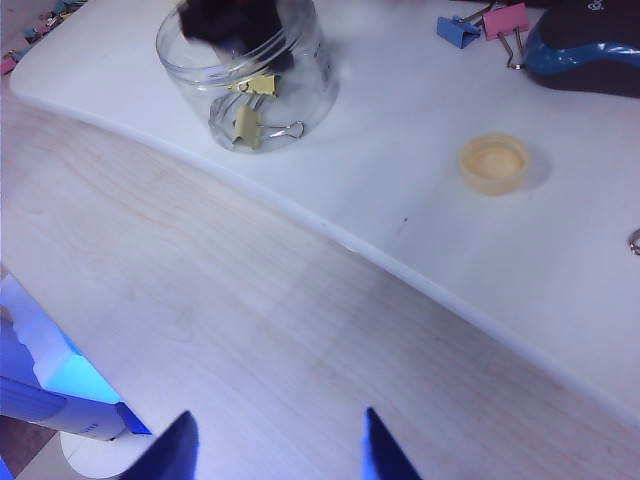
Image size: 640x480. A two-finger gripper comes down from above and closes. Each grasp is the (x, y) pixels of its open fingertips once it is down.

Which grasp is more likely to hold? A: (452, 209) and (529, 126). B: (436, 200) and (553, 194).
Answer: A

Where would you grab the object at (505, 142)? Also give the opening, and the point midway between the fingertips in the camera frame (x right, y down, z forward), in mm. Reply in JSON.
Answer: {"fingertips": [[439, 169], [551, 165]], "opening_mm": 56, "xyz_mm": [89, -38, 242]}

